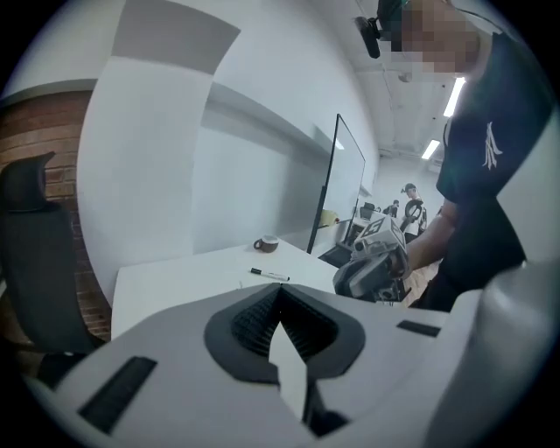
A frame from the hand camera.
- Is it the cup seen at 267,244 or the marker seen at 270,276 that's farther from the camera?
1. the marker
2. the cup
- 2. the cup
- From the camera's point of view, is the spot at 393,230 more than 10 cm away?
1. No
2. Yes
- 2. Yes
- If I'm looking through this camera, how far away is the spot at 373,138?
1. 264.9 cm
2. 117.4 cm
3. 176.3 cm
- 1. 264.9 cm
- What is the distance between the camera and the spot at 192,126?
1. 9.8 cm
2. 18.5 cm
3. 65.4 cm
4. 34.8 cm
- 4. 34.8 cm
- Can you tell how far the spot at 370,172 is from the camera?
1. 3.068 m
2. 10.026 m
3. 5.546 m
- 1. 3.068 m
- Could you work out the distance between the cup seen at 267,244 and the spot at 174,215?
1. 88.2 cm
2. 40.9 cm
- 2. 40.9 cm
